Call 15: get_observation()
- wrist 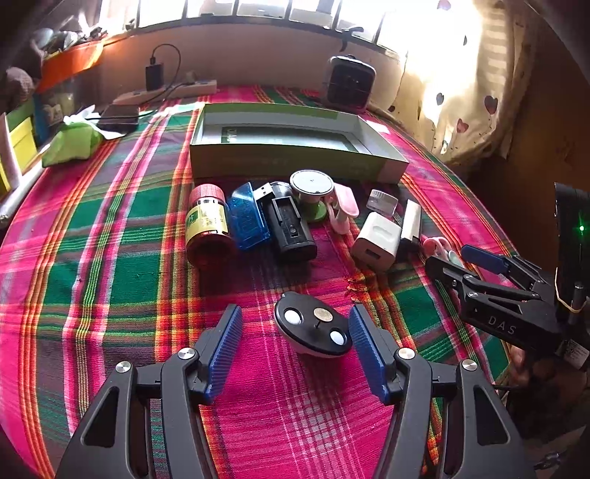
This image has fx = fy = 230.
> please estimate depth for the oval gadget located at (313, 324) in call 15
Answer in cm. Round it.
around 11 centimeters
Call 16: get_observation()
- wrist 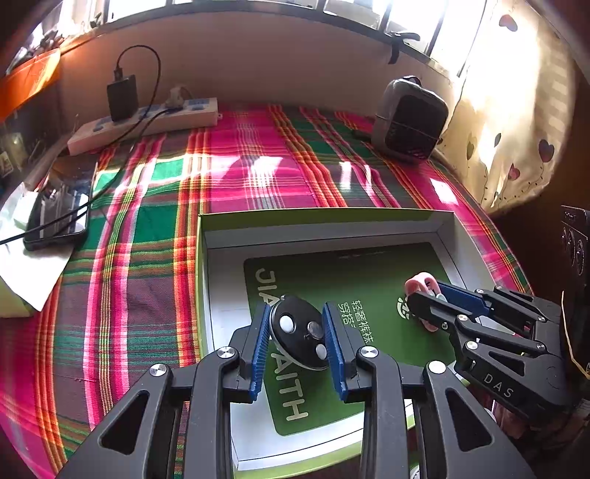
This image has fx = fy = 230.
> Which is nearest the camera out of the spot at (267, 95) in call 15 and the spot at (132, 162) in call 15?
the spot at (132, 162) in call 15
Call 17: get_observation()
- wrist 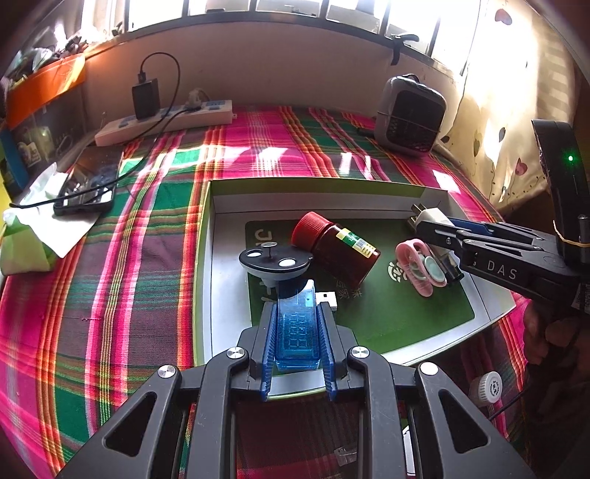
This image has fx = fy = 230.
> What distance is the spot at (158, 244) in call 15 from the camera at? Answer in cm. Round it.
around 14 centimeters
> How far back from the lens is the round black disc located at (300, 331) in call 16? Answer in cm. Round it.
around 11 centimeters
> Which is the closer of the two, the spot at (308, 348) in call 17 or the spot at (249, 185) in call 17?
the spot at (308, 348) in call 17
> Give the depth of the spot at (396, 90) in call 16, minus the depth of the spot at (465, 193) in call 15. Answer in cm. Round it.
-8 centimeters
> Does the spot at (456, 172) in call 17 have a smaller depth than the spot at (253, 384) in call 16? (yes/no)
no
